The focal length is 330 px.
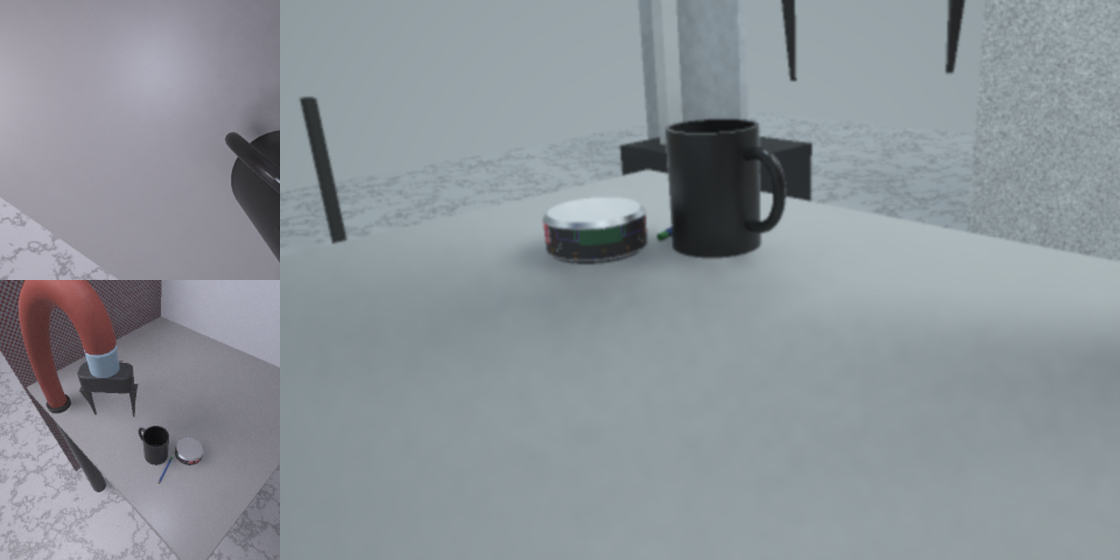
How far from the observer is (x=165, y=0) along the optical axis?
0.728 feet

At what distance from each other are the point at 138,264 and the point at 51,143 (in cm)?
12.8

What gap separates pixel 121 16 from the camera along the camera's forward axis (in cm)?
22.4

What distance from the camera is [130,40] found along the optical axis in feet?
0.750

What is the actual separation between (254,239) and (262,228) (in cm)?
8.4

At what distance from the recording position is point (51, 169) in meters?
0.254

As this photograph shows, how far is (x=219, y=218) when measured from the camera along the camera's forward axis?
0.893ft

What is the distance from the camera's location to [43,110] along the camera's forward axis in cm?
24.0

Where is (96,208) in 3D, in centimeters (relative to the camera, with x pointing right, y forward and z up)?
(-3.5, 26.5, -5.5)

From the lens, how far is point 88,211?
266 mm

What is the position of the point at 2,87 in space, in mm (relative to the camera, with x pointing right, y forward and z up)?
(-100, 234, 38)

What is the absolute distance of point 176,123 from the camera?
0.811ft

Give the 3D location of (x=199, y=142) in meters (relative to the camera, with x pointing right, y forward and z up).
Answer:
(0.045, 0.252, -0.002)

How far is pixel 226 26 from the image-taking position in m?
0.228

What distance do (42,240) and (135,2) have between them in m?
1.093
